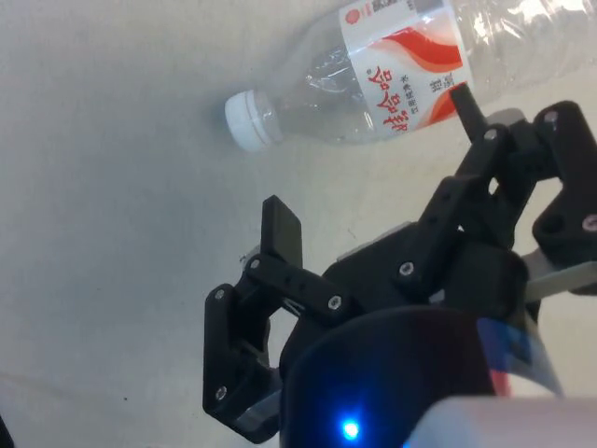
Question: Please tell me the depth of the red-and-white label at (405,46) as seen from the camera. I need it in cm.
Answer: 25.5 cm.

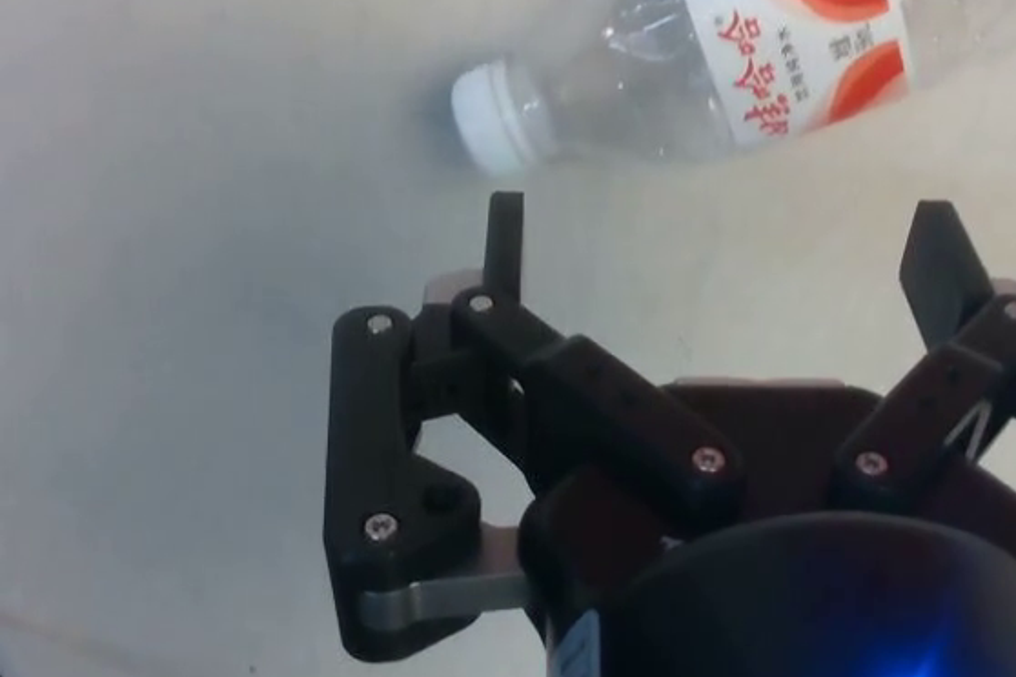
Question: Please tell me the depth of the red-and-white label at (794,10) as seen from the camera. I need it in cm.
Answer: 27.6 cm.

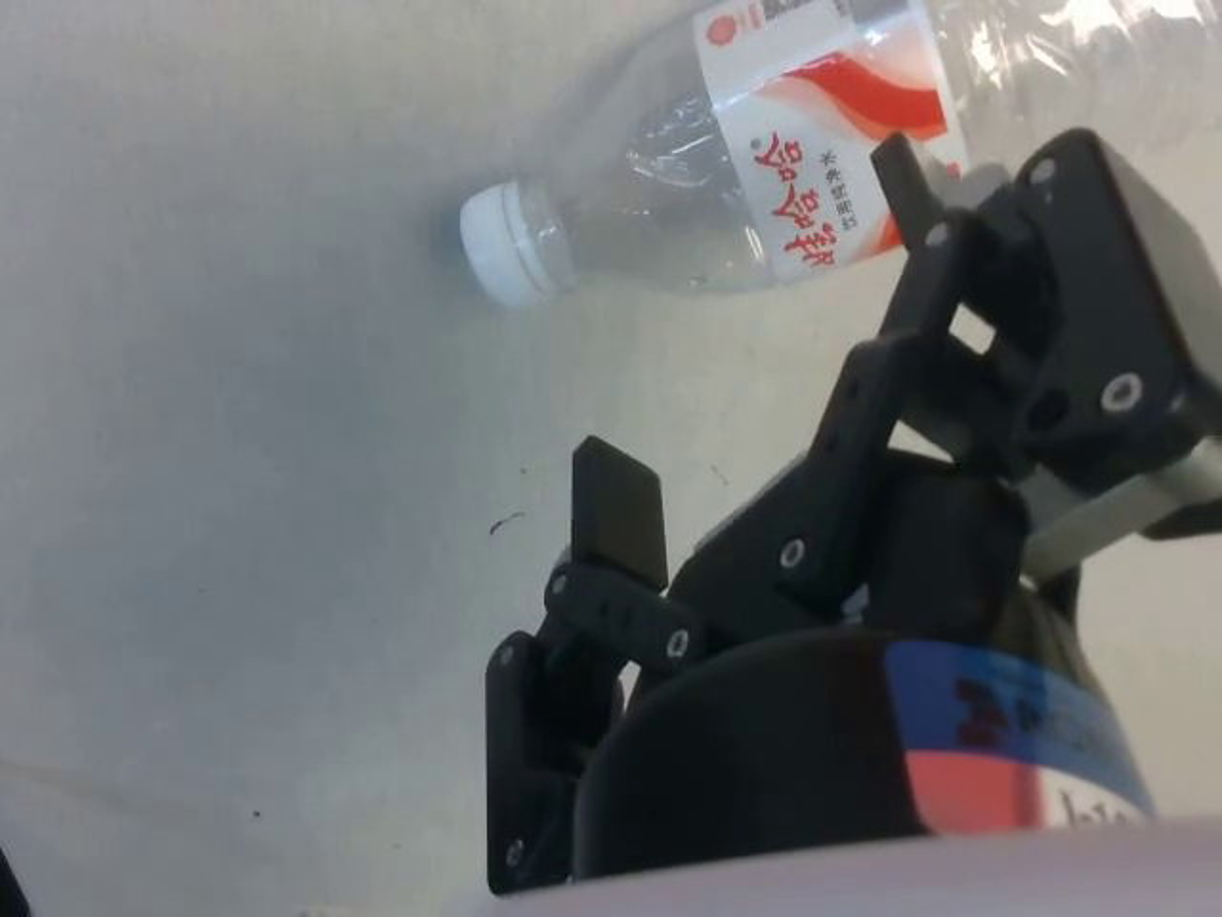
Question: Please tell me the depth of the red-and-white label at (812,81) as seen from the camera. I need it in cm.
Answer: 25.4 cm.

